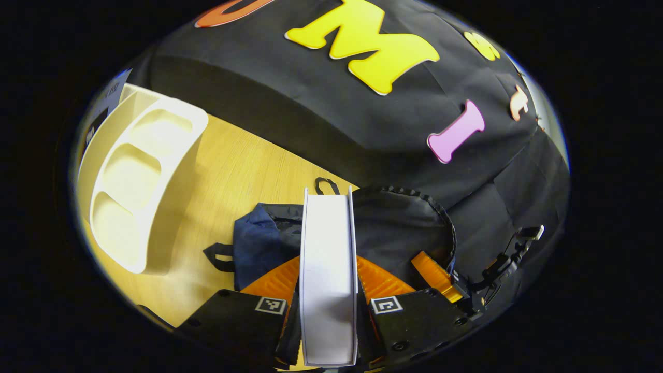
how far away is the surface at (365, 120) from the surface at (293, 91)
Give it in centimetres.

22.0

How far does the camera sit from the surface at (349, 108), in centimetres?

39.7

Can you tell me whether the surface at (341, 260) or the surface at (383, 180) is closer to the camera?

surface at (341, 260)

What's the straight distance from the surface at (349, 108) over to the surface at (211, 129), in centimetres?

38.4

Along the viewing direction, how far away is the surface at (322, 177), in centimetres?

55.9

Quick sanity check: the surface at (365, 120) more than 100 centimeters out from the camera?

No

Compute the depth of the surface at (293, 91) in camera coordinates. Give it in centimetres.

33.9

